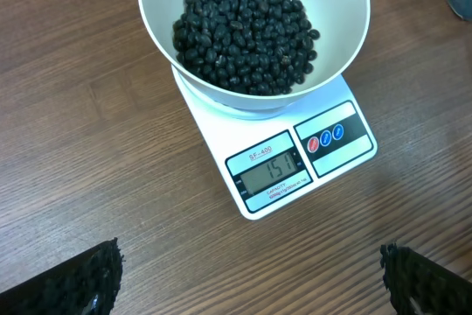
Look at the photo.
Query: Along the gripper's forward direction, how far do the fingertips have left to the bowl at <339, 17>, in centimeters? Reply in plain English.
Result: In the gripper's forward direction, the gap from the tips to the bowl at <339, 17> measures 20.1 cm.
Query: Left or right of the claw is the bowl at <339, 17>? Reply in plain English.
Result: The bowl at <339, 17> is positioned to the gripper's right.
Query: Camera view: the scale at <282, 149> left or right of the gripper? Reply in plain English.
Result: The scale at <282, 149> is positioned to the gripper's right.
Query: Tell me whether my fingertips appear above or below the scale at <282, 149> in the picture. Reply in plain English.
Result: In the picture, the fingertips are below the scale at <282, 149>.
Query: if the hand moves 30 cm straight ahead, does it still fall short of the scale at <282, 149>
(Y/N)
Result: N
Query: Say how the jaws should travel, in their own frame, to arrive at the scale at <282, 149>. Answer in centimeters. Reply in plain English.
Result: The hand-frame displacement from the fingertips to the scale at <282, 149> is 2.2 cm right, 3.8 cm down and 17.4 cm forward.
